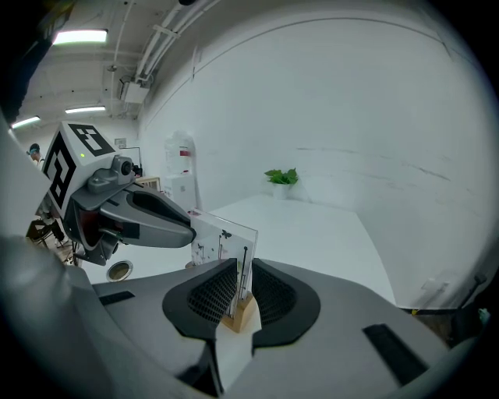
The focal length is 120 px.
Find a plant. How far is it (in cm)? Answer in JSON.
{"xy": [276, 176], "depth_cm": 64.3}
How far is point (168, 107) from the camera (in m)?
1.401
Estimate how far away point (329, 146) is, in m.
0.525
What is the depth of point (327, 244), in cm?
30.7
